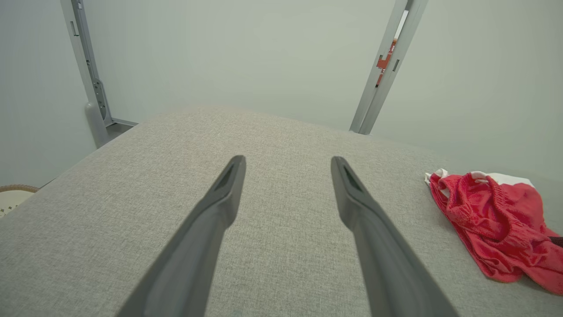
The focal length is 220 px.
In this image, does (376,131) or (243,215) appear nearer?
(243,215)

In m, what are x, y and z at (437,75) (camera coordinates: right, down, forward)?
(0.474, -0.231, 0.642)

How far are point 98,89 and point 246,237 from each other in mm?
960

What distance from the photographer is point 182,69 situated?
0.75 m

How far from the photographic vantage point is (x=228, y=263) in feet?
0.62

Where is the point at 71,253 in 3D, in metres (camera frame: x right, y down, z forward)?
(-0.180, 0.088, 0.174)

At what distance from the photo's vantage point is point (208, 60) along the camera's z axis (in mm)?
721

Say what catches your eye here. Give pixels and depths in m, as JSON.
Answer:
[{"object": "pale wall", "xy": [246, 53], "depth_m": 0.692}]

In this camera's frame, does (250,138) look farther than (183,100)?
No

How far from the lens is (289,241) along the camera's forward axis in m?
0.21

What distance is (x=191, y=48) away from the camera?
0.71 metres

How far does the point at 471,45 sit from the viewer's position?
59.0cm

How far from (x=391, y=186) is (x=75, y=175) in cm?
41.2

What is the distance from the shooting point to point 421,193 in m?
0.30

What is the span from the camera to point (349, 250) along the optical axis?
214 millimetres

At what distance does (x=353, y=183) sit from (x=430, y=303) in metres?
0.04

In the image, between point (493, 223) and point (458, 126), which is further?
point (458, 126)

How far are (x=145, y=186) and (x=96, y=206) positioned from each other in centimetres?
4.8
